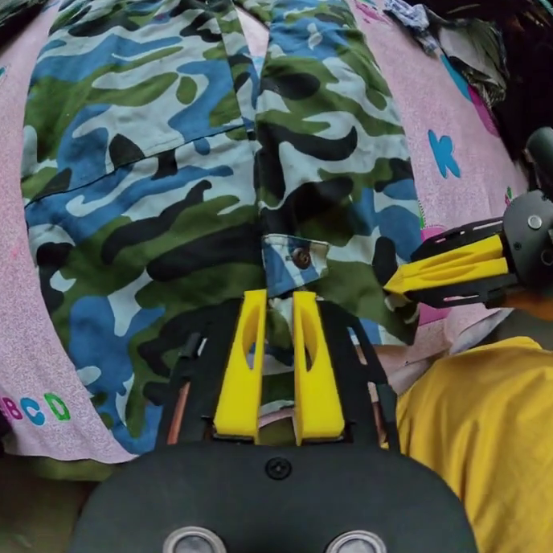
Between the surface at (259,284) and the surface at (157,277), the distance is 90 mm.
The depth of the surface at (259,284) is 201 mm.
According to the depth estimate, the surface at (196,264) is 186 mm from the camera.
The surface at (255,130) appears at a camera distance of 182 mm.
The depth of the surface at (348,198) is 202 mm.
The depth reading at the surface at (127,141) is 165 mm.
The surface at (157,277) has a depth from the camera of 180 mm.
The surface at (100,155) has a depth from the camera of 158 mm.
